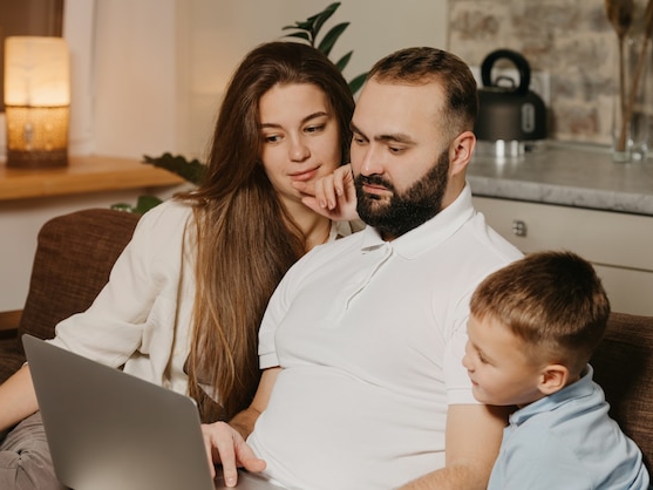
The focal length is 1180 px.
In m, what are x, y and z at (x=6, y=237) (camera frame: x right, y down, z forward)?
(-1.03, -0.02, 3.82)

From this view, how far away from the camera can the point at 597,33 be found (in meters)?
3.71

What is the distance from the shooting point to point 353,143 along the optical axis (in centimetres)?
182

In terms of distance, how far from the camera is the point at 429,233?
5.74 ft

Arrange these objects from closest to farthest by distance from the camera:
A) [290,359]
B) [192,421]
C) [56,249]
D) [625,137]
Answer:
[192,421] → [290,359] → [56,249] → [625,137]

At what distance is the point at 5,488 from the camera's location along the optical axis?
2013mm

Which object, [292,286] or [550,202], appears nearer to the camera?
[292,286]

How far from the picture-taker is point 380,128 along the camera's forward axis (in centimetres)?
174

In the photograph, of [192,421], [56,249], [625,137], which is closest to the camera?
[192,421]

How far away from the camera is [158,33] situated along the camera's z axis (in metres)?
4.23

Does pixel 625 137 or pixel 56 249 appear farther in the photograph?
pixel 625 137

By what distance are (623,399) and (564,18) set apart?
7.40ft

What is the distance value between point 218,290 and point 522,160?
1.65 meters

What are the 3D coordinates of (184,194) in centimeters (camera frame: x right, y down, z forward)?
(-27, -10, 228)

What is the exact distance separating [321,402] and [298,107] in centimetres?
61

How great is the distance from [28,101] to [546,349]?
273 cm

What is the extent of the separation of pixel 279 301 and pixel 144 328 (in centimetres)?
31

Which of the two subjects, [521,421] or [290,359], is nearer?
[521,421]

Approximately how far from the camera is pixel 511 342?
4.86ft

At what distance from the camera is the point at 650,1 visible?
137 inches

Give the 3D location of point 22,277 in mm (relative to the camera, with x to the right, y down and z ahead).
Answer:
(-1002, 106, 3901)

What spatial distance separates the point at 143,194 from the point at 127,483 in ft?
8.10

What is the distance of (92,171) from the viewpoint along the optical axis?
3.86 metres
